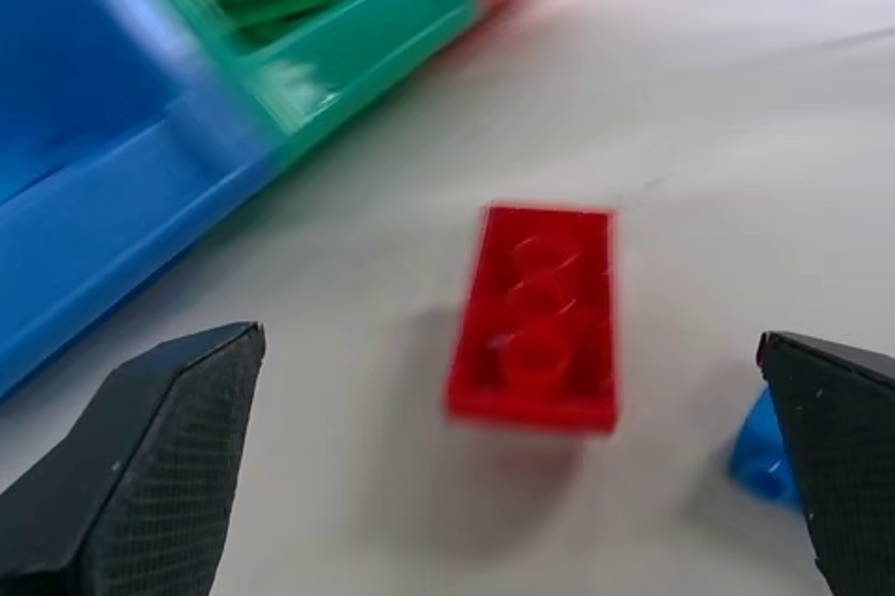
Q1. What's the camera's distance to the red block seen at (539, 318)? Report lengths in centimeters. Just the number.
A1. 15

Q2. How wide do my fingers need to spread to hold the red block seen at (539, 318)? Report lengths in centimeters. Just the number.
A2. 3

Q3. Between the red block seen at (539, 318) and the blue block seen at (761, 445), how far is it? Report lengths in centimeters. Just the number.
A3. 5

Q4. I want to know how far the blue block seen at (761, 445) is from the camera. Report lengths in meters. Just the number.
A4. 0.14

